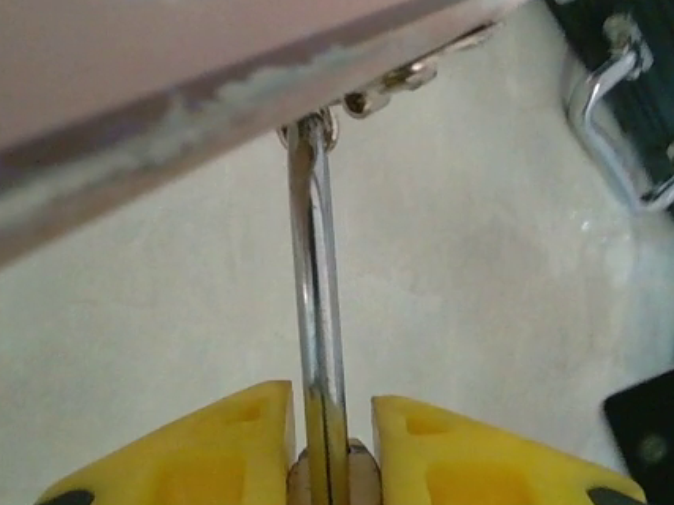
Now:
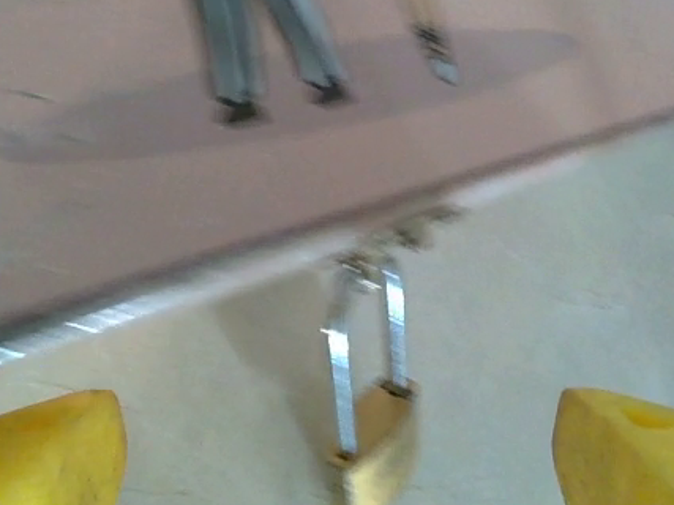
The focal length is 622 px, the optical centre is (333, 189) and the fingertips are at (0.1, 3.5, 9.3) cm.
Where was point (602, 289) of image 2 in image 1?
[421, 270]
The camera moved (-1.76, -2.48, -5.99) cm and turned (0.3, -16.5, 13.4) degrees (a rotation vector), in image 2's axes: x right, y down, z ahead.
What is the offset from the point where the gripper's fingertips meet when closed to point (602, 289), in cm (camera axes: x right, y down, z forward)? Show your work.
In image 1: (421, 270)
Lens distortion: small
Without the rotation = (421, 270) rotated by (-0.3, 16.5, -13.4) degrees = (635, 234)
Shift in y = 234 − 289 = -55 px
Pixels from centre = 234 − 189 = 45 px
Depth = (focal length × move down − pixels from centre × move ahead) ÷ shift = (622 × (-2.48) − 45 × (-5.99)) ÷ (-55) = (-1542.56 − (-269.55)) ÷ (-55) = -1273.01 ÷ (-55) = 23.1 cm
Right of the camera = (x − centre x) × depth ÷ focal length = (602 − 333) × 23.1 ÷ 622 = 10.0 cm
Down from the camera = (y − centre y) × depth ÷ focal length = (289 − 189) × 23.1 ÷ 622 = 3.7 cm
Offset = (right, down, depth) − fingertips = (10.0, 3.7, 23.1) − (0.1, 3.5, 9.3) = (9.9, 0.2, 13.8) cm
Between the fingers? no
